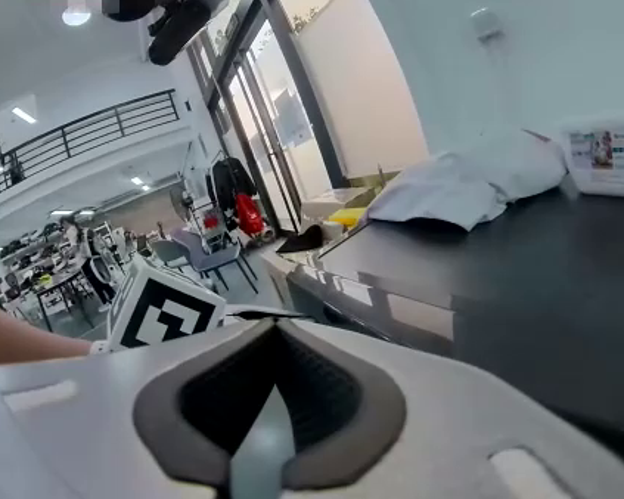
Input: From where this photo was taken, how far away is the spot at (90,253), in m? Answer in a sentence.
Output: It's about 2.19 meters away.
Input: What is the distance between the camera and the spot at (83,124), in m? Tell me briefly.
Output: About 2.51 meters from the camera.
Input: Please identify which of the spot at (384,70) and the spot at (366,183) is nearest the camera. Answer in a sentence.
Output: The spot at (384,70) is nearer the lens.
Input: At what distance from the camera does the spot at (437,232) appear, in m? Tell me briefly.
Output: Looks like 0.29 meters.
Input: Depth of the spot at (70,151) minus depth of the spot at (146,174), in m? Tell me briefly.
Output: -1.50 meters.
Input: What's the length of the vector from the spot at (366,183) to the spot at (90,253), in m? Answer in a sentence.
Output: It comes to 3.51 meters.
